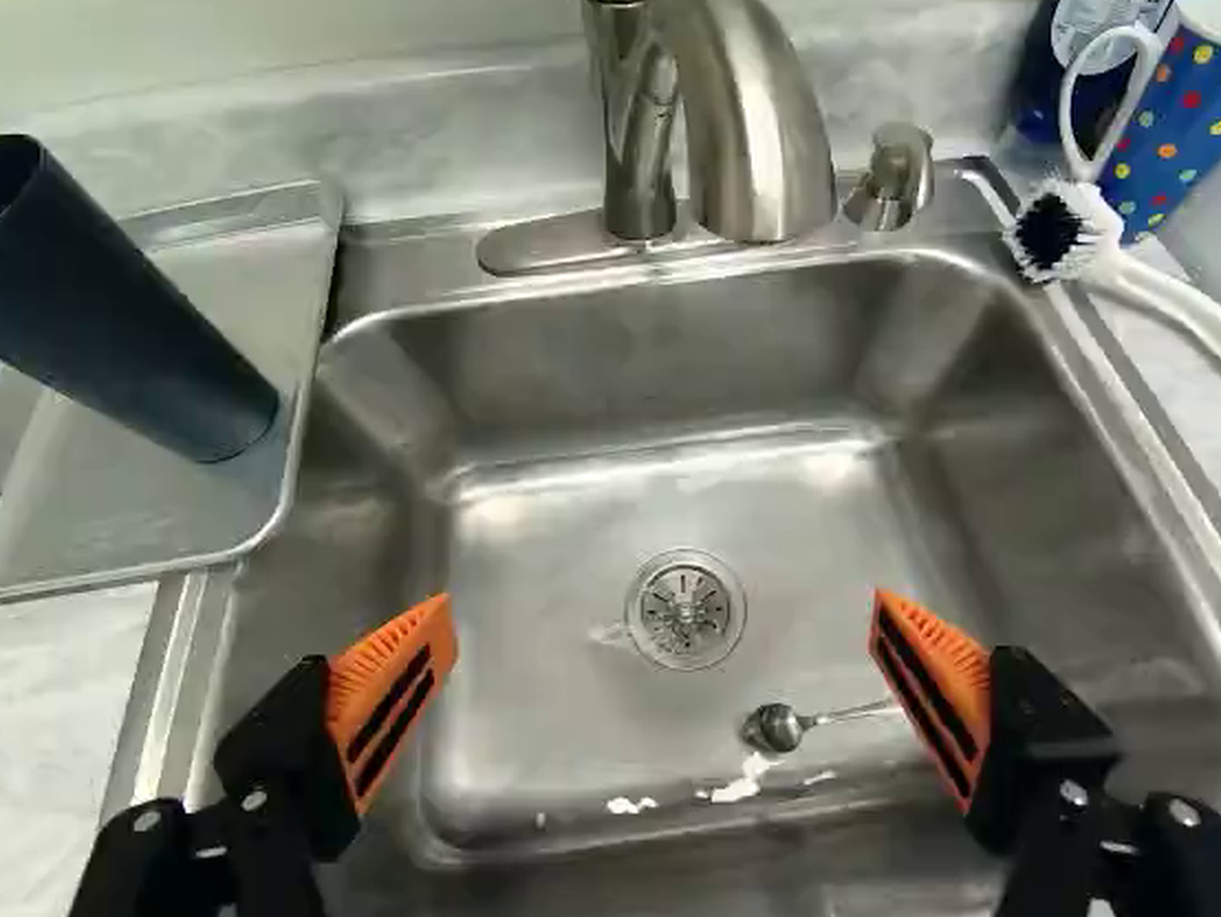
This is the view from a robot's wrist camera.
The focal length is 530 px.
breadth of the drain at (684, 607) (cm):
11.1
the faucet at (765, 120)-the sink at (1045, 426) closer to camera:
faucet
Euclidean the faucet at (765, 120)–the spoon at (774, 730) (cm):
43.1
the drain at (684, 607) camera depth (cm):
49.8
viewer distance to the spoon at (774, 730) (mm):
445
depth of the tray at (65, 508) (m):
0.319
